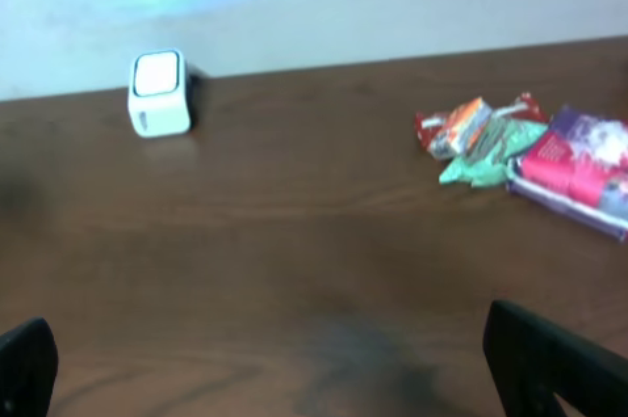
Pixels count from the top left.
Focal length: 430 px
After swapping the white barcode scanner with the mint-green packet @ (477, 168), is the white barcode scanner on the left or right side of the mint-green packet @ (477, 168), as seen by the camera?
Right
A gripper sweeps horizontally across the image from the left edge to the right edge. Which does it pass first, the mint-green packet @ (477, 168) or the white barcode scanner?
The white barcode scanner
